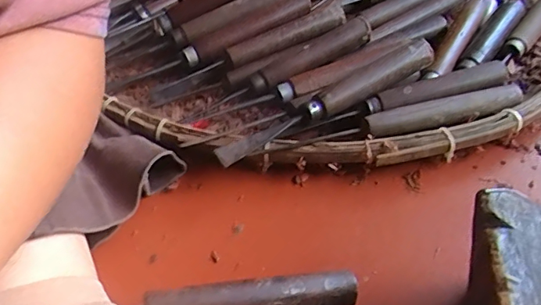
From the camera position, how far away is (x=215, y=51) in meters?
0.397

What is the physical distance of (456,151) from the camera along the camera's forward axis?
13.19 inches

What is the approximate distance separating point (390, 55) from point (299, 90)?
0.072 m

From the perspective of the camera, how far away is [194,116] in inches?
14.88

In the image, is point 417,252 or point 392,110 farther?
point 392,110

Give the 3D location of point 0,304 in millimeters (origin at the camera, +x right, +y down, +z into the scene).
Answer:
(-114, 64, 213)

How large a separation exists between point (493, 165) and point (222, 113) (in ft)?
0.639

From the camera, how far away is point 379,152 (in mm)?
322

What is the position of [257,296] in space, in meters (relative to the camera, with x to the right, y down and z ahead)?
(-0.006, 0.068, 0.240)

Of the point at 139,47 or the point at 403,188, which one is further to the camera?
the point at 139,47

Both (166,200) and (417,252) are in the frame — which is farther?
(166,200)

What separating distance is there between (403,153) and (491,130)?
6.5 cm

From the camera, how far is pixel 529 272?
7.75 inches

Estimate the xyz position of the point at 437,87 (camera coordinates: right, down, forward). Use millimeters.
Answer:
(117, -46, 354)

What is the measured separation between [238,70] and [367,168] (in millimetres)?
127

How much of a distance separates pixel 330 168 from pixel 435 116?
0.080 m

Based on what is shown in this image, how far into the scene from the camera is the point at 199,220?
0.319 metres

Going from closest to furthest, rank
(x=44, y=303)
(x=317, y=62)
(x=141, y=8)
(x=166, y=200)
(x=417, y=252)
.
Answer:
(x=44, y=303)
(x=417, y=252)
(x=166, y=200)
(x=317, y=62)
(x=141, y=8)

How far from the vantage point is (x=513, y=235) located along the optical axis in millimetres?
209

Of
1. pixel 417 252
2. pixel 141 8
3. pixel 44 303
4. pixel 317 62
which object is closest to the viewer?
pixel 44 303

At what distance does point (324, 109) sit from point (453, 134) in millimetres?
85

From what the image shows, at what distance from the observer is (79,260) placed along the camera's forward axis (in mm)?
255

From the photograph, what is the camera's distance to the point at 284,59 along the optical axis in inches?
15.25
